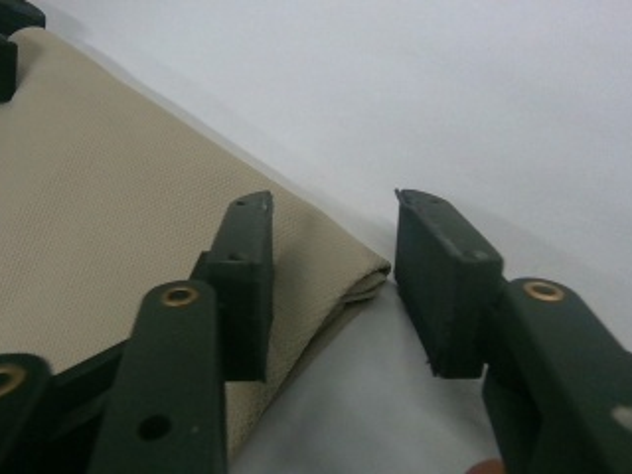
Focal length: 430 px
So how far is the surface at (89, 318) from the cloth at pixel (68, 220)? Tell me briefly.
Straight line: 39 millimeters.
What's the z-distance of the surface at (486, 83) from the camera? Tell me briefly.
130 millimeters from the camera.
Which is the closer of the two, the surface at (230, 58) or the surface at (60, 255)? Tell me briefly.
It's the surface at (60, 255).
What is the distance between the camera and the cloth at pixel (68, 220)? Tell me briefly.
Around 134 millimeters.
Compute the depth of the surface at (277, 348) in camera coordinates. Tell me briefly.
It's about 95 millimeters away.
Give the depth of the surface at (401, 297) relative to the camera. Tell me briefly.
Looks like 99 millimeters.
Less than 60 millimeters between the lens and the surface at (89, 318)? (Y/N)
N.
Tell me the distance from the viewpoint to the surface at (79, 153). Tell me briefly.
Roughly 148 millimeters from the viewpoint.
